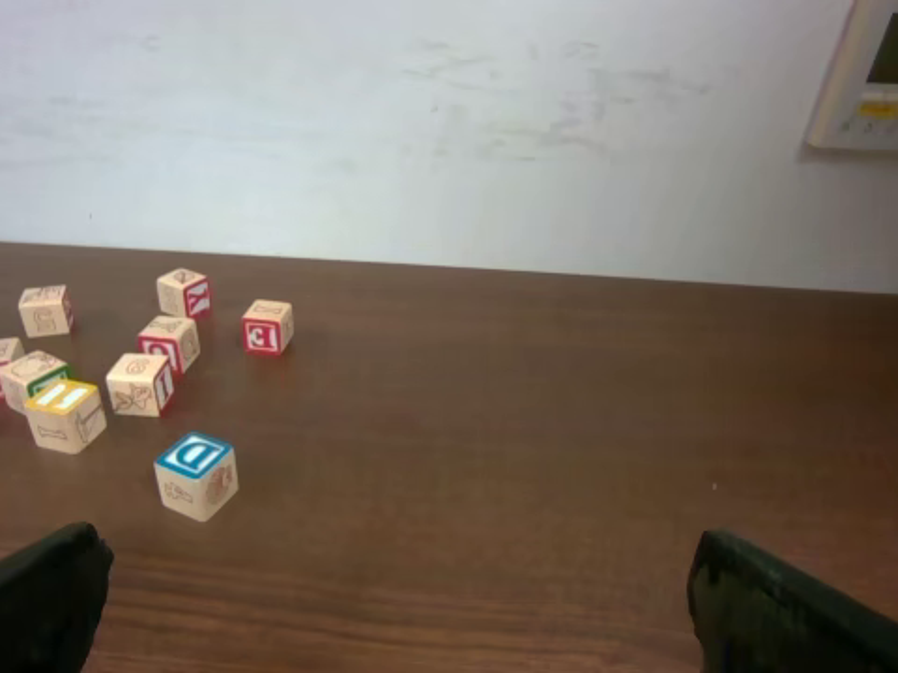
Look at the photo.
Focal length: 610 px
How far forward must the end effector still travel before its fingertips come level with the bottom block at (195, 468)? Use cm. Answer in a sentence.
The approach depth from the fingertips to the bottom block at (195, 468) is about 18.2 centimeters.
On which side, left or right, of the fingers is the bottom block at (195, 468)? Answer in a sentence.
In this image, the bottom block at (195, 468) sits on the gripper's left.
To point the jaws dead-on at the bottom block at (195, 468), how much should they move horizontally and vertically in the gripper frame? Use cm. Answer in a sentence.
To line the gripper up with the bottom block at (195, 468) in its own frame, it should move 10.4 centimeters left and 12.1 centimeters down.
